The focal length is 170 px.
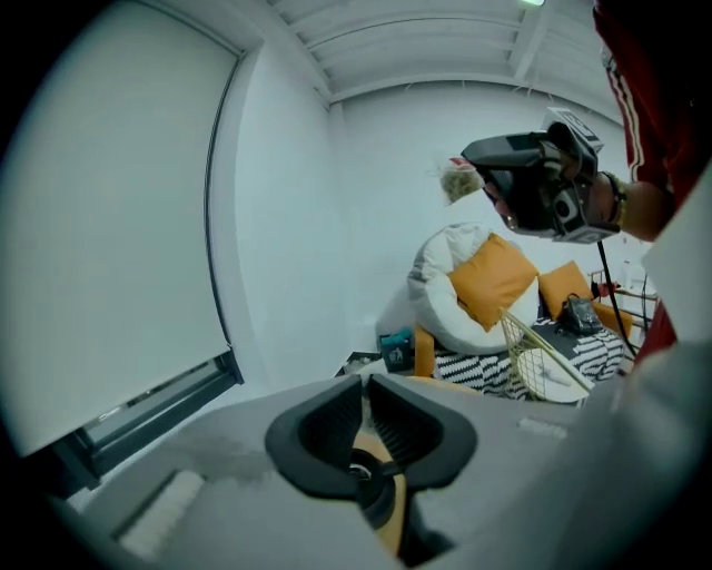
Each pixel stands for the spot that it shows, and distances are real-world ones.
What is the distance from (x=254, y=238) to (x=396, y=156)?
4.625ft

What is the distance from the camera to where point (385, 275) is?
4.857ft

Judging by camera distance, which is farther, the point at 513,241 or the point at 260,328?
the point at 513,241

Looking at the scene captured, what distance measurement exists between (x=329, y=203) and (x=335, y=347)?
1175 millimetres

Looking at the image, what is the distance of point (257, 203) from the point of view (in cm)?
63.7

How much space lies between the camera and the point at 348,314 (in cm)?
160.1

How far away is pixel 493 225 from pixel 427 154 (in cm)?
84.7

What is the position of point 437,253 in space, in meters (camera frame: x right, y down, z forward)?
(0.461, -0.198, 0.923)

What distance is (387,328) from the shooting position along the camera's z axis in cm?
153.8

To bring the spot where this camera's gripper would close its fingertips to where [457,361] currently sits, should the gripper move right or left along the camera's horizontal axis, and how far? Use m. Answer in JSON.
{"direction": "right", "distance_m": 0.526}

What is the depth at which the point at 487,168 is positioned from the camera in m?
0.12

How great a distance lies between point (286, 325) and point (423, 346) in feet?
2.33

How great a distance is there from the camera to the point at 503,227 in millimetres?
1132

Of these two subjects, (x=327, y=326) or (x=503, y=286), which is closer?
(x=503, y=286)

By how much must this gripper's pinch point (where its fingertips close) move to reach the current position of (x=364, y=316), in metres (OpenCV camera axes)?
(0.040, 0.231, 1.462)

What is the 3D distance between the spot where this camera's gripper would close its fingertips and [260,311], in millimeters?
683

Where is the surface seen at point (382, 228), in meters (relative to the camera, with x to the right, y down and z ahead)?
(0.201, -0.512, 1.424)

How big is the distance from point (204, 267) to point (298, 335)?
1.874 feet

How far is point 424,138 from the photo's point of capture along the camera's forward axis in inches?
46.18

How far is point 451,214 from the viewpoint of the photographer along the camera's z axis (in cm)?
125.2

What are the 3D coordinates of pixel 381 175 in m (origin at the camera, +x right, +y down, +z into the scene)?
(0.196, -1.007, 1.343)

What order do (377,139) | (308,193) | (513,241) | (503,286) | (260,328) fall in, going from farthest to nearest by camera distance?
(377,139), (513,241), (308,193), (503,286), (260,328)

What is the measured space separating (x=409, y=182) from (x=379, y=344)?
1.50m

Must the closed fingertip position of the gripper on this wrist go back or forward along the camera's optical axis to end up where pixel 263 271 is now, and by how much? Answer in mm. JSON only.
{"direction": "forward", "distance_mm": 563}

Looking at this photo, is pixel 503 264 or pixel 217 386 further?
pixel 503 264

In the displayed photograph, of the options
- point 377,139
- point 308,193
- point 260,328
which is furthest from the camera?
point 377,139

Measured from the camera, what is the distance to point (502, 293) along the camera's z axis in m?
0.76
